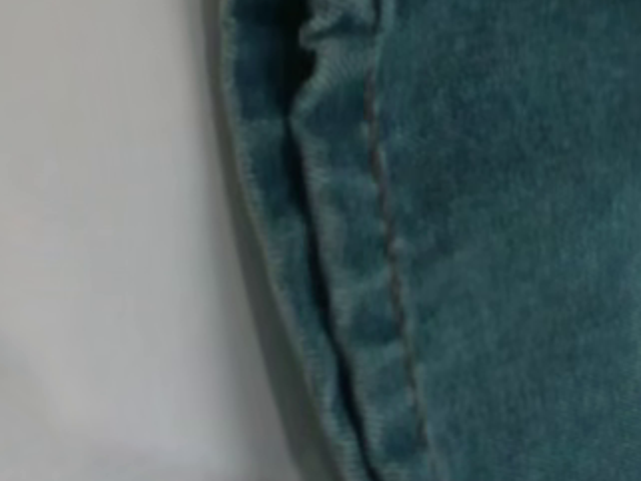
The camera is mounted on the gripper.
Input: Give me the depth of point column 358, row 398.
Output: ~18.7 centimetres
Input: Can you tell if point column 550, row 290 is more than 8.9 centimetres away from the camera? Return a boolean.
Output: true
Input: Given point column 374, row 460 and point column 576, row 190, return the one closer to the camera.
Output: point column 374, row 460
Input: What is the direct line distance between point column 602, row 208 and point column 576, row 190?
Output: ~0.8 centimetres
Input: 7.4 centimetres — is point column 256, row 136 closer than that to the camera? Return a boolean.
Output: false
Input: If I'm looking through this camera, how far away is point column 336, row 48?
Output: ~18.4 centimetres
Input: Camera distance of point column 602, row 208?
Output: ~23.0 centimetres
